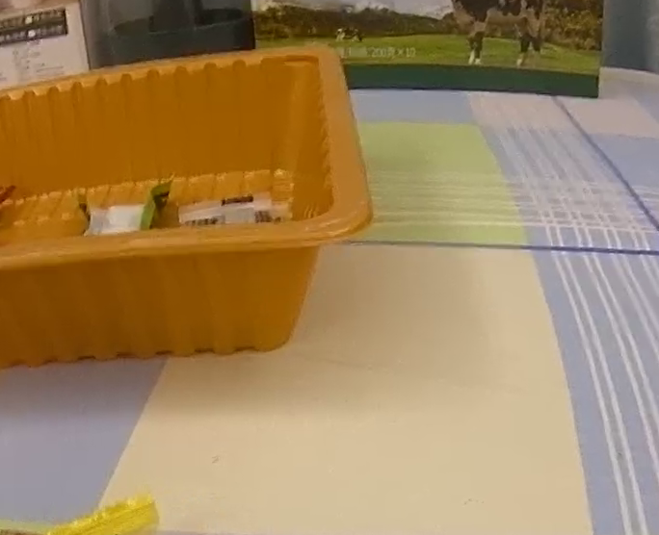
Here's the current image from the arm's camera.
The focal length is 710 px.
the orange tray located at <80, 328> distance from viewpoint:
25 cm
the small white box located at <13, 5> observed depth:
55 cm
proximity winner pixel <187, 5> vs pixel <73, 400>:
pixel <73, 400>
pixel <266, 308> depth (from camera):
25 cm
depth to pixel <322, 8>:
55 cm
foreground pick, pixel <221, 92> vs pixel <630, 449>:
pixel <630, 449>
